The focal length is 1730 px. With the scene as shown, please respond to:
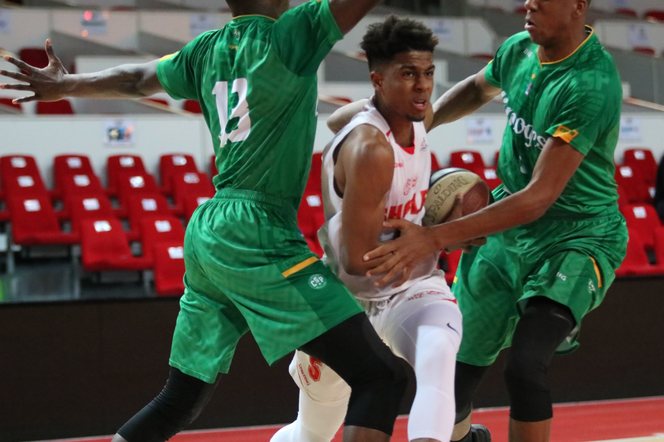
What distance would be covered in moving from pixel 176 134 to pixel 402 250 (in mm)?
11886

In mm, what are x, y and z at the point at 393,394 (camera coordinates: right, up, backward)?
(161, -452, -4514)

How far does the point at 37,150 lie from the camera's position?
52.3 feet

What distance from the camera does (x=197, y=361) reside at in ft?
16.8

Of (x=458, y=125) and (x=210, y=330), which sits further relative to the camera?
(x=458, y=125)

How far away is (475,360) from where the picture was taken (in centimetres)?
594

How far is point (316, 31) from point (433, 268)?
1033 mm

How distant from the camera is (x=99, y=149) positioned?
53.4ft

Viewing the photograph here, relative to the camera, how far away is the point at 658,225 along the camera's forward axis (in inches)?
601

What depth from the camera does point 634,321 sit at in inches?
449

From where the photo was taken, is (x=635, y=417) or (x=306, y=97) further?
(x=635, y=417)

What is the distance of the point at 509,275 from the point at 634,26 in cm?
2031

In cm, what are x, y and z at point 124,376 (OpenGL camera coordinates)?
(-117, -88, -980)

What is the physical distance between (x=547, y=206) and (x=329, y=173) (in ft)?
2.20

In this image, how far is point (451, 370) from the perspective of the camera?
480cm

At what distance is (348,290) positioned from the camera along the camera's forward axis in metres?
5.02

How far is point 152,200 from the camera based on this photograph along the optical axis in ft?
47.4

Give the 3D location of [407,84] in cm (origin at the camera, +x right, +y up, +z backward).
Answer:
(22, 39, -497)

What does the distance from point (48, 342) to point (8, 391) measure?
343mm

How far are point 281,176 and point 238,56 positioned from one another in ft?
1.19

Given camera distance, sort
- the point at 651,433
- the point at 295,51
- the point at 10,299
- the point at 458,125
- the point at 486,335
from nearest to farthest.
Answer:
1. the point at 295,51
2. the point at 486,335
3. the point at 651,433
4. the point at 10,299
5. the point at 458,125

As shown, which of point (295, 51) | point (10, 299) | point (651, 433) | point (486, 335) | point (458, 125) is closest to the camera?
point (295, 51)
